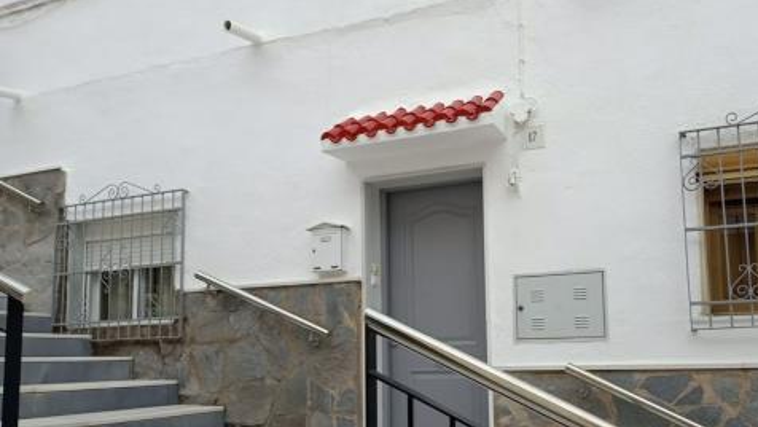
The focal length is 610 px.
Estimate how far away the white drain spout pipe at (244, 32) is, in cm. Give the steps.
Edges: (222, 22), (265, 43)
Actual size ≈ 33.0 cm
Apparent size = √((265 - 222)² + (43 - 22)²) = 48 px
Depth = focal length · actual size / apparent size = 610 · 33.0 / 48 = 419.4 cm
